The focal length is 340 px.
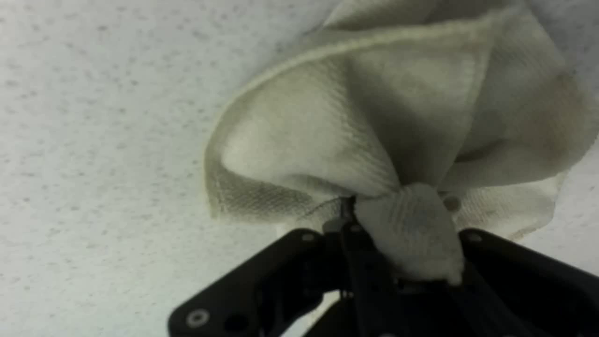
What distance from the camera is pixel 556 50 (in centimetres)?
12.8

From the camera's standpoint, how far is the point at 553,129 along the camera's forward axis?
0.148 meters

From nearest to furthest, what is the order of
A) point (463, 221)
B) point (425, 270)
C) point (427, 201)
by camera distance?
point (425, 270)
point (427, 201)
point (463, 221)

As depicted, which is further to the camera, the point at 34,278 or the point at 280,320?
the point at 34,278

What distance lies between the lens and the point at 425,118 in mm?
135

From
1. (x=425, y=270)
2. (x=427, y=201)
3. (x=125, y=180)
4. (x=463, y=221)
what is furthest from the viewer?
(x=463, y=221)

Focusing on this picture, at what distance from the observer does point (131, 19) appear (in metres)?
0.109

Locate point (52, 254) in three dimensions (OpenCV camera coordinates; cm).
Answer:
(-13.3, 4.6, 18.4)

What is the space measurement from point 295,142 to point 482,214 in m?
0.110

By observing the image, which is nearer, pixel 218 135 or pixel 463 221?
pixel 218 135

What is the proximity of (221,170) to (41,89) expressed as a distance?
7.0 centimetres

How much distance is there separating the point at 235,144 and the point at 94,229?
0.093 metres

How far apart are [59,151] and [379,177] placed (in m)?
0.128

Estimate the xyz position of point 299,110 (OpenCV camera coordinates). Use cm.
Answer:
(0.0, -2.2, 12.6)

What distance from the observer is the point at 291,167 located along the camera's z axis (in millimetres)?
141

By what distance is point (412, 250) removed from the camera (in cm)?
10.9

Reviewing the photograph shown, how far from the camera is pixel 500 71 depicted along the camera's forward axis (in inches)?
5.20

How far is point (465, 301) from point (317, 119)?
7.3 centimetres

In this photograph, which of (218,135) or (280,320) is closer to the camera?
(280,320)

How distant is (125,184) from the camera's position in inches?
6.11

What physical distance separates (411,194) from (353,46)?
2.18 inches

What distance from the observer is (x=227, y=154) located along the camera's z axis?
14.6 centimetres

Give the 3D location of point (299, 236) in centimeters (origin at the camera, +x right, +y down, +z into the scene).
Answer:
(0.0, 2.3, 11.9)
